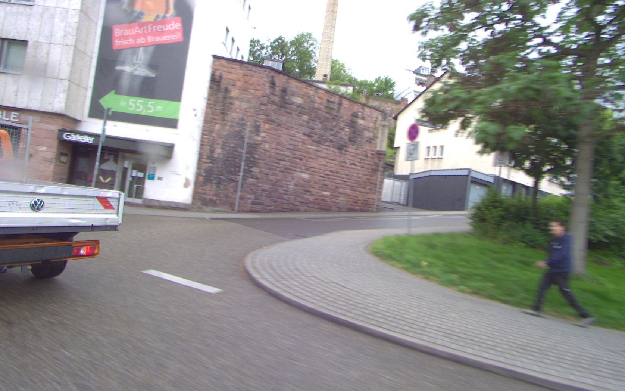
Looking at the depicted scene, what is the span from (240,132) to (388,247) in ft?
35.6

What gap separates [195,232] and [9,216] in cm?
773

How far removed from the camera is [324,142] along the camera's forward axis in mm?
20368

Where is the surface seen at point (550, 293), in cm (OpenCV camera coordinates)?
(404, 161, 639)

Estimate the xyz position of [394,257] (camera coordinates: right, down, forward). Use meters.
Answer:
(1.98, 1.45, 8.99)

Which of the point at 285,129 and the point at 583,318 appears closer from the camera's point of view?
the point at 583,318

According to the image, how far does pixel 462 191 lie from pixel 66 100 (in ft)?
86.3

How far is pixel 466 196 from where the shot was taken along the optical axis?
2853cm

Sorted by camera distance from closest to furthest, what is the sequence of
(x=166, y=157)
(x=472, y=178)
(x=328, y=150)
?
(x=166, y=157)
(x=328, y=150)
(x=472, y=178)

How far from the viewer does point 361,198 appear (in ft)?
73.0

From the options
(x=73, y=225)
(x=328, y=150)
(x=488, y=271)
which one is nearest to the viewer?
(x=73, y=225)

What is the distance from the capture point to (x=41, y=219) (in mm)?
3389

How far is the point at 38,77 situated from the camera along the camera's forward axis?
17283 mm

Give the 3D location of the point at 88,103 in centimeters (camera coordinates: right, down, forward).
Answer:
(-1143, -450, 1845)

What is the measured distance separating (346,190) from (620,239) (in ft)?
40.3

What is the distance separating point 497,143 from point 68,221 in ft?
23.4

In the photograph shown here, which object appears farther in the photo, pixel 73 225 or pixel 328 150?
pixel 328 150

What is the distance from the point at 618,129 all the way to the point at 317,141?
14.6 m

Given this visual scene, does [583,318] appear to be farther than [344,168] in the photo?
No

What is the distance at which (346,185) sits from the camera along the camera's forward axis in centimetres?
2152

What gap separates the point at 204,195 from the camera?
17674 mm

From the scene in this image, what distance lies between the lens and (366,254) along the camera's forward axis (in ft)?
30.4

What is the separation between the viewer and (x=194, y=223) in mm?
12738
